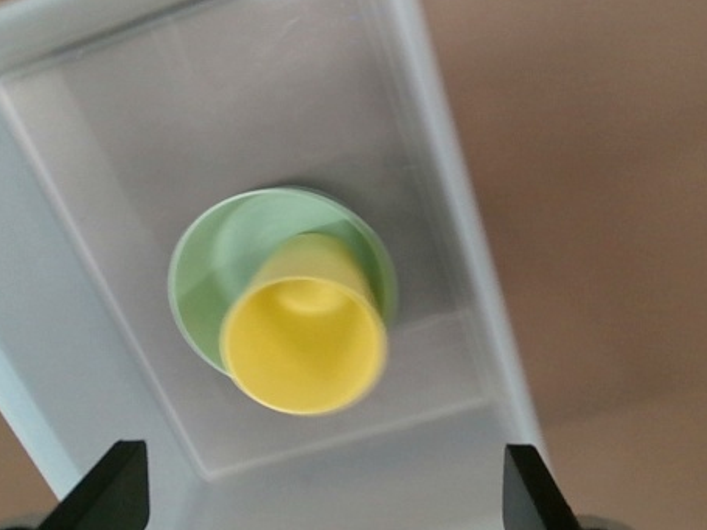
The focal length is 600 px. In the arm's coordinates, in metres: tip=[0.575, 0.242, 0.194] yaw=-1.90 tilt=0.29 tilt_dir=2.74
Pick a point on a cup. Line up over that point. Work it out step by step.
Cup: pixel (305, 344)
Where the gripper would land: (355, 207)
Gap right in the image ≈ -0.027 m
Gap up in the image ≈ -0.061 m
Image right, in the arm's axes = (cos(yaw), sin(yaw)) = (cos(-1.90), sin(-1.90)) = (-0.323, -0.946)
Image up, in the arm's axes = (-sin(yaw), cos(yaw)) = (0.946, -0.323)
Move = gap right * image right + gap up * image up = -0.027 * (-0.323, -0.946) + (-0.061) * (0.946, -0.323) = (-0.049, 0.045) m
New position = tip + move = (0.575, 0.242) + (-0.049, 0.045) = (0.526, 0.287) m
Length of the move = sqrt((-0.049)^2 + 0.045^2) = 0.067 m
Lined up to begin with (within 0.02 m)? 0.067 >= 0.02, so no
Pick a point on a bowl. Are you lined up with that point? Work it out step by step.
Bowl: pixel (215, 266)
Where the gripper would land: (355, 207)
Gap right in the image ≈ -0.085 m
Gap up in the image ≈ -0.036 m
Image right, in the arm's axes = (cos(yaw), sin(yaw)) = (cos(-1.90), sin(-1.90)) = (-0.323, -0.946)
Image up, in the arm's axes = (-sin(yaw), cos(yaw)) = (0.946, -0.323)
Move = gap right * image right + gap up * image up = -0.085 * (-0.323, -0.946) + (-0.036) * (0.946, -0.323) = (-0.007, 0.092) m
New position = tip + move = (0.575, 0.242) + (-0.007, 0.092) = (0.568, 0.334) m
Length of the move = sqrt((-0.007)^2 + 0.092^2) = 0.092 m
Lined up (within 0.02 m)? 0.092 >= 0.02, so no
